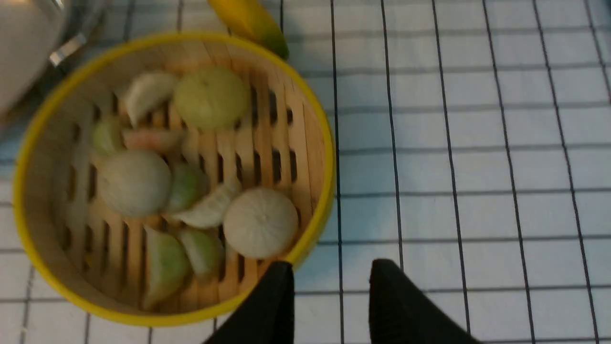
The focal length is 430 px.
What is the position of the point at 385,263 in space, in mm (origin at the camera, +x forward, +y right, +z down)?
(111, 18, 21)

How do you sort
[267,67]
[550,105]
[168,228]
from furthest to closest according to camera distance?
[550,105], [267,67], [168,228]

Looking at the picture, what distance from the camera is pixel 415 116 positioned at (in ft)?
1.219

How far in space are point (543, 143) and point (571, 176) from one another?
3.5cm

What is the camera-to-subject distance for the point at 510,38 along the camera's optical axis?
391 mm

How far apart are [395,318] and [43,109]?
0.319 metres

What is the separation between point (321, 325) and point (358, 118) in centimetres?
17.2

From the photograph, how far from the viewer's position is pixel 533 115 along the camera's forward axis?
0.373 meters

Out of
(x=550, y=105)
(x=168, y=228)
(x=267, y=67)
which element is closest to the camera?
(x=168, y=228)

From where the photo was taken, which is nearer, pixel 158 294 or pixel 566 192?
pixel 158 294

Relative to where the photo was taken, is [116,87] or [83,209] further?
[116,87]

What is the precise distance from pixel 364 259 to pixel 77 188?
8.98 inches

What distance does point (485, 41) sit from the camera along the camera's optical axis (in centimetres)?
39.1

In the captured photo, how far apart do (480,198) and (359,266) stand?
11.5 cm

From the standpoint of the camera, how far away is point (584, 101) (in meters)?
0.376

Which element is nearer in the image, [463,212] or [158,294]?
[158,294]

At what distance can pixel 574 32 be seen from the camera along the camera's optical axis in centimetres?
39.3

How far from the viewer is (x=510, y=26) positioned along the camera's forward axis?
1.295 feet

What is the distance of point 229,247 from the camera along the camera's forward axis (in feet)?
1.042

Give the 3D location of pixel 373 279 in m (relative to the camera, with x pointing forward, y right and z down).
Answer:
(0.106, 0.014, 0.024)

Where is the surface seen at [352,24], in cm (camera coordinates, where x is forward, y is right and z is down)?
(39.5, 3.4, -14.2)

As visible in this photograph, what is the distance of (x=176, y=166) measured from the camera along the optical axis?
326 millimetres

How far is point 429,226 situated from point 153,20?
0.306 m
